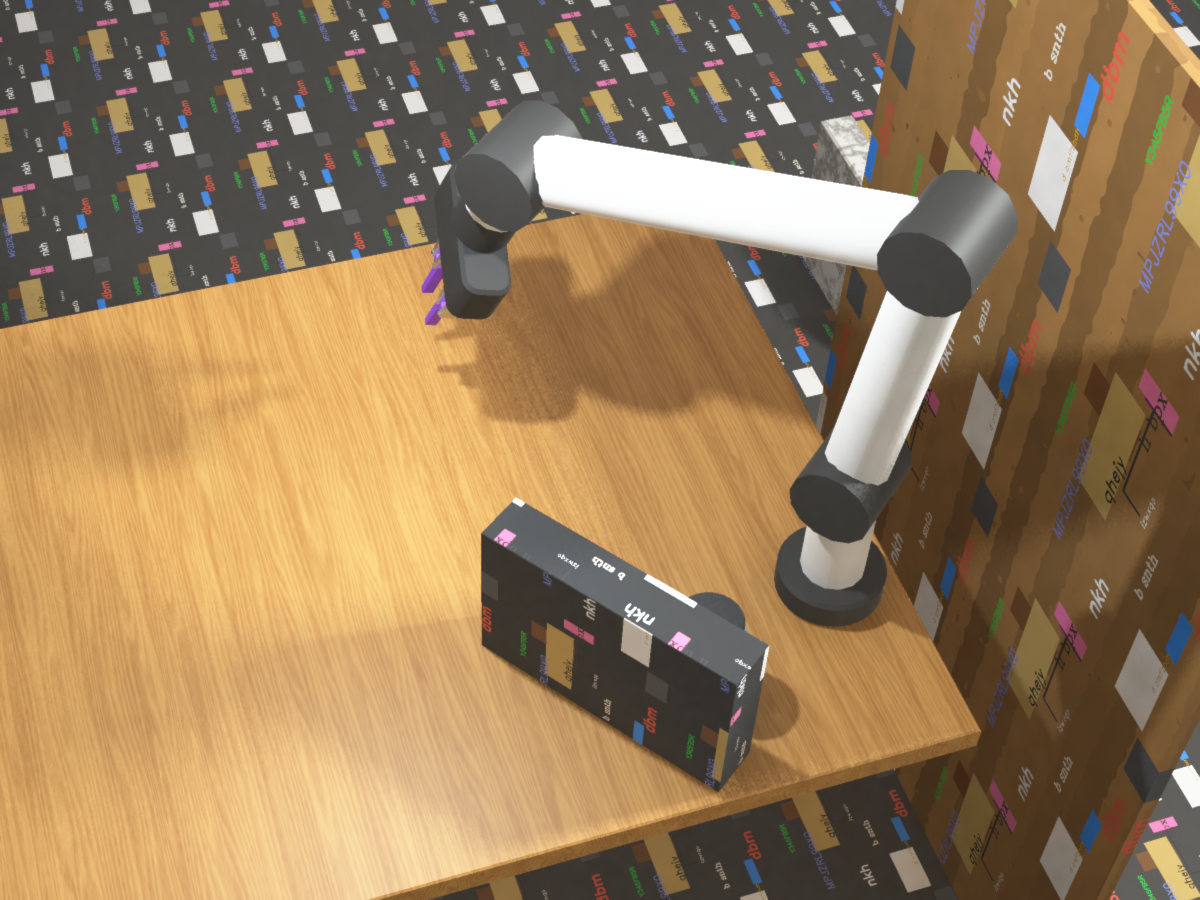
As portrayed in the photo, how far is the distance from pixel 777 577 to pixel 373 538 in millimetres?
417

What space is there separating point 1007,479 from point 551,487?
56.6 centimetres

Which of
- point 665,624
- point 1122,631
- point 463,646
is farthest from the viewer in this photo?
point 1122,631

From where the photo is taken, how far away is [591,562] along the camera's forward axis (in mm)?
1770

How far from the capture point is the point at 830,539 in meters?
1.865

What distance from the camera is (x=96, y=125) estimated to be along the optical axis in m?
3.700

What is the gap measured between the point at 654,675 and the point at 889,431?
30.6 centimetres

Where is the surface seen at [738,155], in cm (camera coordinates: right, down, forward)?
(26.5, -56.4, 372.2)

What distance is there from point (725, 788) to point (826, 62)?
239.0 centimetres

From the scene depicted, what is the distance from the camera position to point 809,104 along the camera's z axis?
3.832 meters

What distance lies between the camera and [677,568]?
1996 millimetres

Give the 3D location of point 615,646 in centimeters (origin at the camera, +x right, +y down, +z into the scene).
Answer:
(1.4, 17.9, 177.0)

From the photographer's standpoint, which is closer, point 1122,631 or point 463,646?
point 463,646

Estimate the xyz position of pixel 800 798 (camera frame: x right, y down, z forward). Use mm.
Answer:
(289, 502, 2799)

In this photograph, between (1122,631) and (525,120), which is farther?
(1122,631)

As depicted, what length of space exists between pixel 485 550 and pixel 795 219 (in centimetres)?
42.9

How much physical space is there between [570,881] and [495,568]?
1013mm

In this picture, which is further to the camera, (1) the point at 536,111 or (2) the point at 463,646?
(2) the point at 463,646

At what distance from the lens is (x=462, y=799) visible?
1.808m

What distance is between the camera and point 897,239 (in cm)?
156.7

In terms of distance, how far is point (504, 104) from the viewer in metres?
3.792

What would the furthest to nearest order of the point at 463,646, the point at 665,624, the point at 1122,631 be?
the point at 1122,631 > the point at 463,646 > the point at 665,624

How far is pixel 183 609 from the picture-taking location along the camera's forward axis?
6.352 ft
